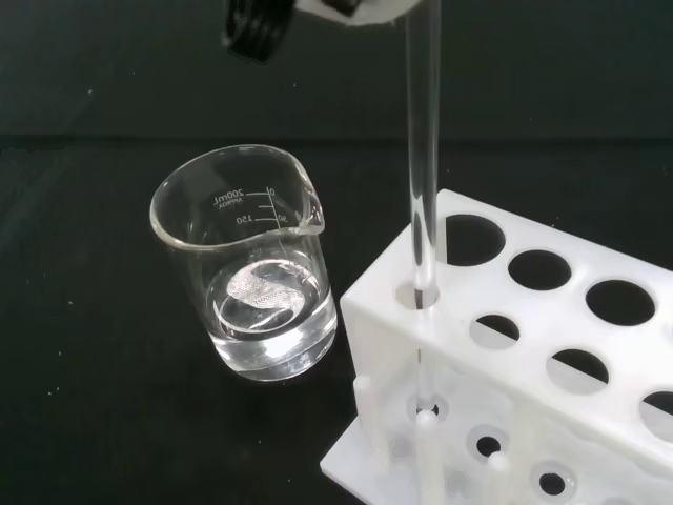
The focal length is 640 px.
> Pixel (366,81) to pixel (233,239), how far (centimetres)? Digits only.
22.8
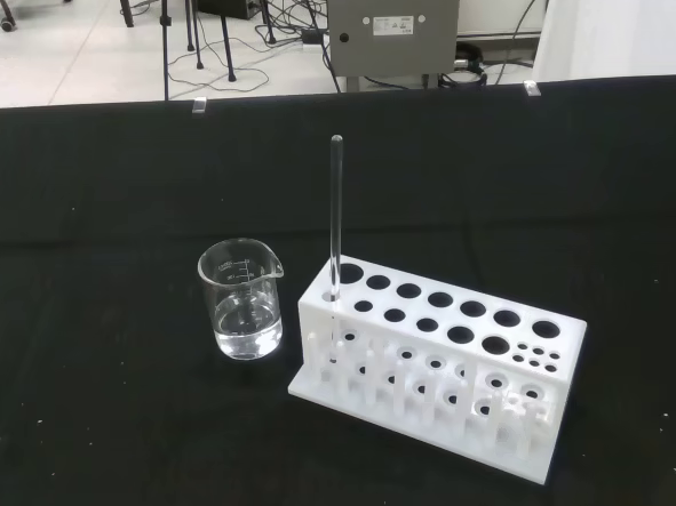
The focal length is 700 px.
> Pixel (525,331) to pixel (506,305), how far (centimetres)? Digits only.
3.2
